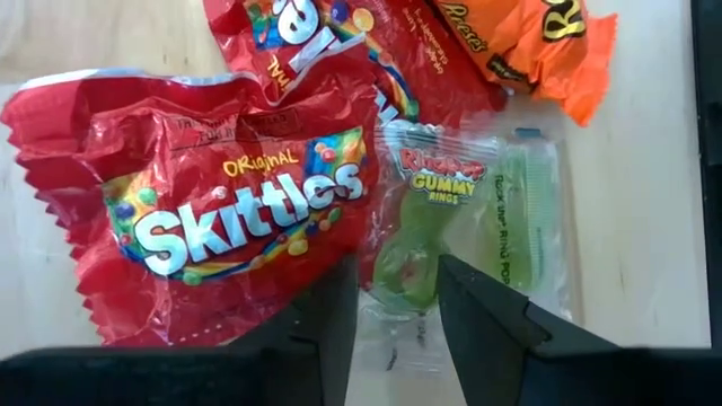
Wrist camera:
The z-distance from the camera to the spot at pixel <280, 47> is 8.9 centimetres.
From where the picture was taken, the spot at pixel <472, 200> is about 10.6 centimetres away.
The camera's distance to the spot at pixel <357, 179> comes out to 8.9 centimetres.
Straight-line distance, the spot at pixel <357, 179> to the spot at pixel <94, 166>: 5.5 centimetres.
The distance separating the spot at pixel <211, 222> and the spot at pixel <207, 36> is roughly 4.7 centimetres.
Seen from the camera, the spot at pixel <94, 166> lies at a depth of 7.4 centimetres.
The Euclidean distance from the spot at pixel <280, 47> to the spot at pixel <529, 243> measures 9.1 centimetres.
